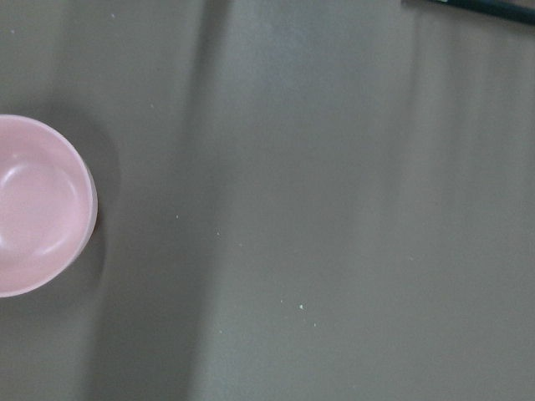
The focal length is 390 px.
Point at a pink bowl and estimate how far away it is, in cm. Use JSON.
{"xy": [47, 185], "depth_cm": 34.0}
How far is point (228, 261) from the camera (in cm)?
34.5
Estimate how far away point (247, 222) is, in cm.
34.9
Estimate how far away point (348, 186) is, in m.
0.356
